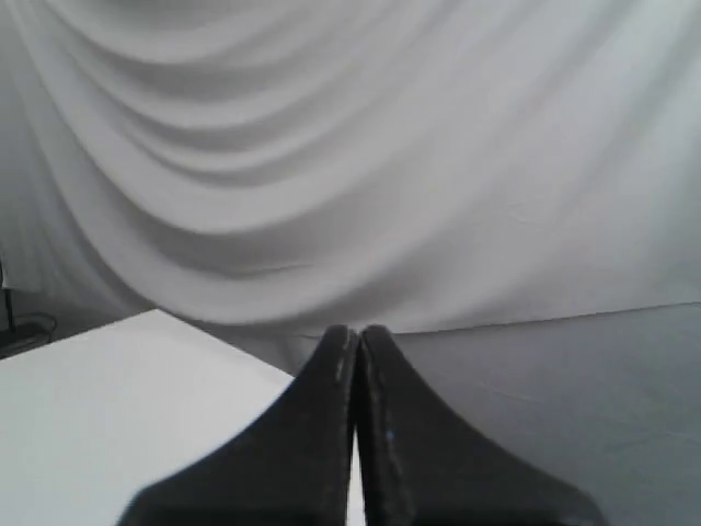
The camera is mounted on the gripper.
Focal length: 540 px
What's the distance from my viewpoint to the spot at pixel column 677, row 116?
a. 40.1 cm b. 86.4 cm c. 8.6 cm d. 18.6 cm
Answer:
b.
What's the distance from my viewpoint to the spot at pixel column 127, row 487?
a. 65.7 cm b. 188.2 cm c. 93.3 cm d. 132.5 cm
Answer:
a.
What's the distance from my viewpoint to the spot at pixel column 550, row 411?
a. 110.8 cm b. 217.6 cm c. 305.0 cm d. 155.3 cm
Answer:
a.
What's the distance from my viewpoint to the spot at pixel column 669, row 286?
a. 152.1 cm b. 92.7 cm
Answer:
b.
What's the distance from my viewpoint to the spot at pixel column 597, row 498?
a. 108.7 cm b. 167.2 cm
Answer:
a.
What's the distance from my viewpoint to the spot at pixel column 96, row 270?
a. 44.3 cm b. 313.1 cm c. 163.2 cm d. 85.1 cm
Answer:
c.
